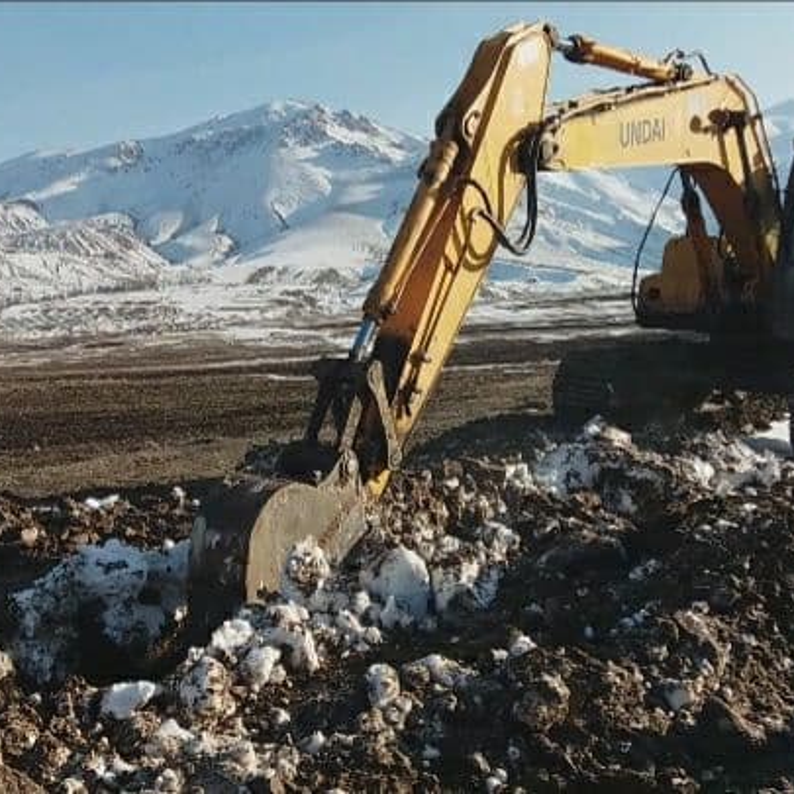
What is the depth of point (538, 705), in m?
4.75
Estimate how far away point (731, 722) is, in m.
4.89
